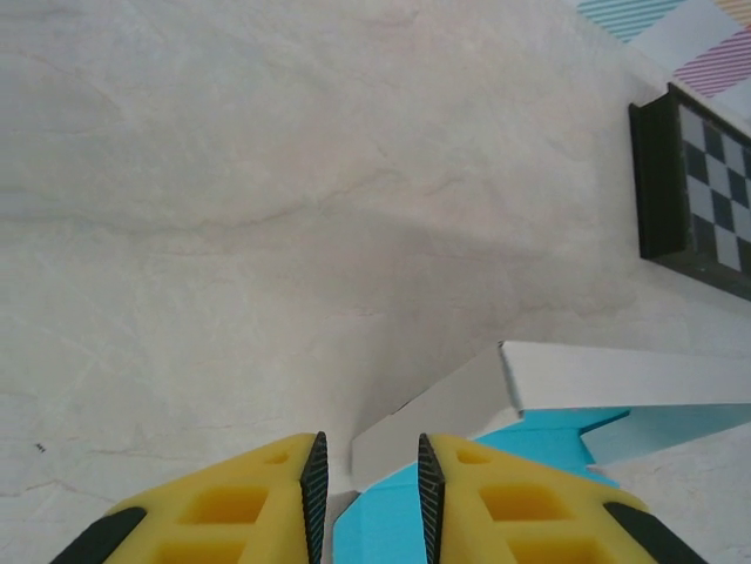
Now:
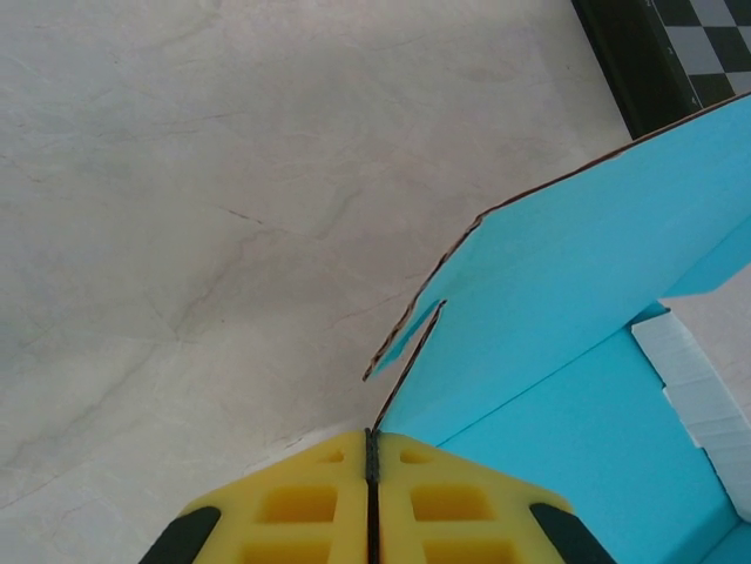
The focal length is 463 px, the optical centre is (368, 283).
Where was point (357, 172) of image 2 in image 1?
[462, 166]
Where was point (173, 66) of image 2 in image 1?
[374, 39]
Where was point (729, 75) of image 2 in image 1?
[716, 227]
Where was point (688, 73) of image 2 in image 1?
[692, 210]
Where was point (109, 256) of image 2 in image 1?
[297, 135]
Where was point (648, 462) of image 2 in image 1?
[579, 452]
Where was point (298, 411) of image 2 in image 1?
[376, 296]
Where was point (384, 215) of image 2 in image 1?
[469, 202]
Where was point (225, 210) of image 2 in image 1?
[375, 146]
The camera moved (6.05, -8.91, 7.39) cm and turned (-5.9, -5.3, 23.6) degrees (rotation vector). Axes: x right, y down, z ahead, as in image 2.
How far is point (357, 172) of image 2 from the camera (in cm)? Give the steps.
In image 1: (462, 166)
Lens distortion: small
Corrected for the turn = (462, 166) rotated by (5.9, 5.3, -23.6) degrees = (442, 73)
Disparity in y = 73 - 172 = -99 px
Pixels from centre = 73 - 283 = -210 px
Depth = (focal length × move down - pixels from centre × move ahead) / disparity = (463 × (-8.91) - (-210) × 7.39) / (-99) = (-4125.33 - (-1551.9)) / (-99) = -2573.43 / (-99) = 26.0 cm
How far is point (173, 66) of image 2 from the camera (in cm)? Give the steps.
In image 1: (374, 39)
Lens distortion: small
Corrected for the turn = (374, 39) rotated by (5.9, 5.3, -23.6) degrees = (303, -12)
Disparity in x = 303 - 173 = 130 px
Pixels from centre = 303 - 368 = -65 px
Depth = (focal length × move right - pixels from centre × move ahead) / disparity = (463 × 6.05 - (-65) × 7.39) / 130 = (2801.15 - (-480.35)) / 130 = 3281.5 / 130 = 25.2 cm
